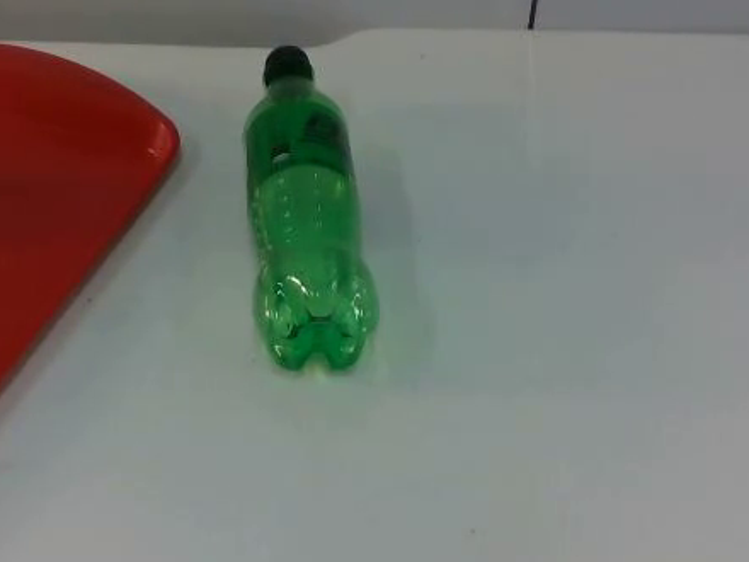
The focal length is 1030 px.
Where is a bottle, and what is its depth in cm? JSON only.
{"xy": [315, 305], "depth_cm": 47.8}
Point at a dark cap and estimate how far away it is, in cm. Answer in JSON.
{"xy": [288, 60], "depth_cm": 62.3}
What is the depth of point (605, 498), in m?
0.457
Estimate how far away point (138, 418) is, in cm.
49.9
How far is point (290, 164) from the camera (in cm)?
52.7
